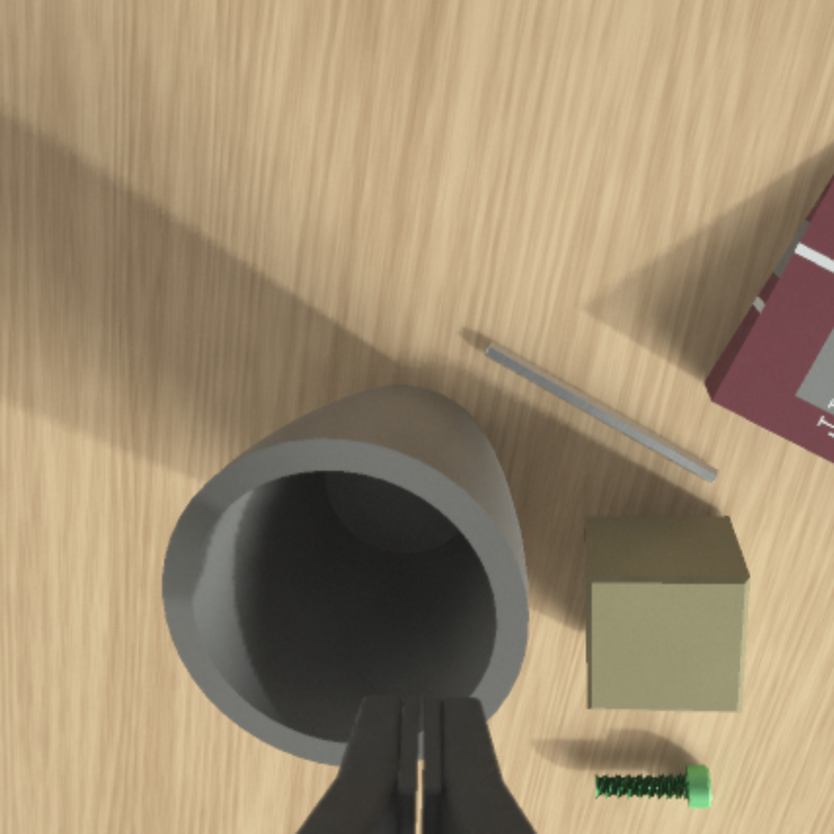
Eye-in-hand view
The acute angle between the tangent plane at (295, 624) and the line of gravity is 8°.
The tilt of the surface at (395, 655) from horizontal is 82°.
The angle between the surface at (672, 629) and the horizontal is 0°.
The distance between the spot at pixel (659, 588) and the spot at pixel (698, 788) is 6 centimeters.
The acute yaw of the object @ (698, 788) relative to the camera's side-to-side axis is 6°.
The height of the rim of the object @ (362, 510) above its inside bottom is 5 centimeters.
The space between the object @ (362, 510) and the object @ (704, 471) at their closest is 1 centimeter.
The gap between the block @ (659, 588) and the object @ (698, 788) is 3 centimeters.
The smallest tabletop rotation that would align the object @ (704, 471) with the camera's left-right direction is 28°.
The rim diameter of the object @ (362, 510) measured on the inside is 5 centimeters.
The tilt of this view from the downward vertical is 20°.
